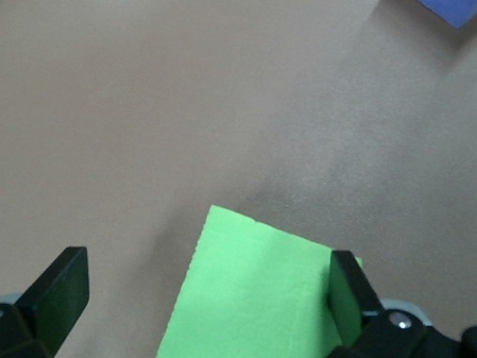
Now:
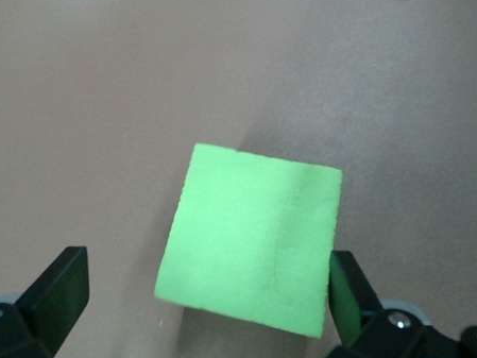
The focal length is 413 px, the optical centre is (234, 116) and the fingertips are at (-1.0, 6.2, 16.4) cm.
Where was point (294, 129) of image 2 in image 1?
[303, 188]
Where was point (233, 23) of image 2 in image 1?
[262, 62]
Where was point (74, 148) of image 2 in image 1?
[79, 154]
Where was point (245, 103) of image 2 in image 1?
[259, 149]
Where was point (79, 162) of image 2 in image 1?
[81, 170]
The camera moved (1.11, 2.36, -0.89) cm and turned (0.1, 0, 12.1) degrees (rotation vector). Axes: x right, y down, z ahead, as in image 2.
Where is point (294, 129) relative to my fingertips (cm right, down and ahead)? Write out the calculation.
Match in image 1: (303, 188)
Lens distortion: small
Without the rotation = (303, 188) rotated by (-0.1, 0, -12.1) degrees = (317, 173)
Disparity in y = 173 - 129 = 44 px
Pixels from centre = 173 - 116 = 57 px
Depth = (focal length · move down - pixels from centre · move ahead) / disparity = (413 · 2.36 - 57 · (-0.89)) / 44 = (974.68 - (-50.73)) / 44 = 1025.41 / 44 = 23.3 cm
Right of the camera = (x - centre x) · depth / focal length = (294 - 234) · 23.3 / 413 = 3.4 cm
Down from the camera = (y - centre y) · depth / focal length = (129 - 116) · 23.3 / 413 = 0.7 cm
From the fingertips = (right, down, depth) - fingertips = (3.4, 0.7, 23.3) - (-1.0, 6.2, 16.4) = (4.4, -5.5, 6.9) cm
Would the fingertips close on that exact spot? no
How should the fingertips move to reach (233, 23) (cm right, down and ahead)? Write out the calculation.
Match in image 1: (262, 62)
Lens distortion: small
Without the rotation = (262, 62) rotated by (-0.1, 0, -12.1) degrees = (250, 58)
Disparity in y = 58 - 23 = 35 px
Pixels from centre = 58 - 116 = -58 px
Depth = (focal length · move down - pixels from centre · move ahead) / disparity = (413 · 2.36 - (-58) · (-0.89)) / 35 = (974.68 - 51.62) / 35 = 923.06 / 35 = 26.4 cm
Right of the camera = (x - centre x) · depth / focal length = (233 - 234) · 26.4 / 413 = -0.1 cm
Down from the camera = (y - centre y) · depth / focal length = (23 - 116) · 26.4 / 413 = -5.9 cm
From the fingertips = (right, down, depth) - fingertips = (-0.1, -5.9, 26.4) - (-1.0, 6.2, 16.4) = (0.9, -12.1, 10.0) cm
Would the fingertips close on that exact spot? no
